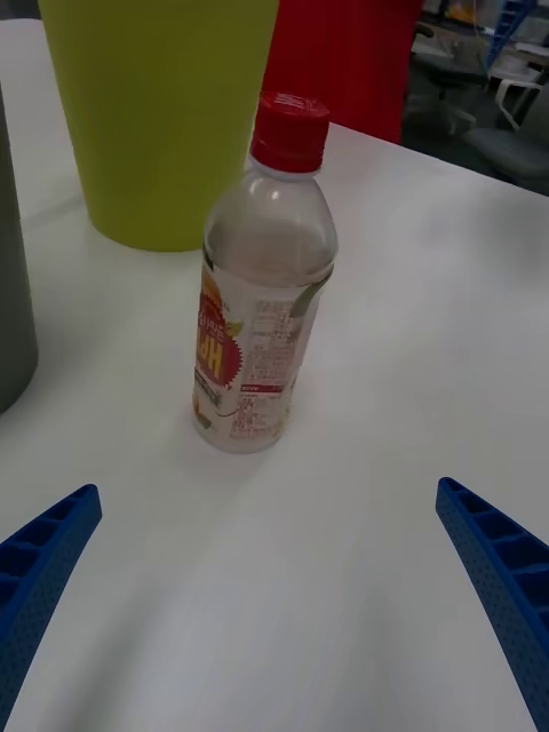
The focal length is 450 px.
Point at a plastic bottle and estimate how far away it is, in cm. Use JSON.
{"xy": [264, 297], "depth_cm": 21.2}
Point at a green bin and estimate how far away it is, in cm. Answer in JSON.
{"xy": [161, 113], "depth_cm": 35.1}
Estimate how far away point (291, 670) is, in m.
0.225
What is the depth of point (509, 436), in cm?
35.9
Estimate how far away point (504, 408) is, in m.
0.380
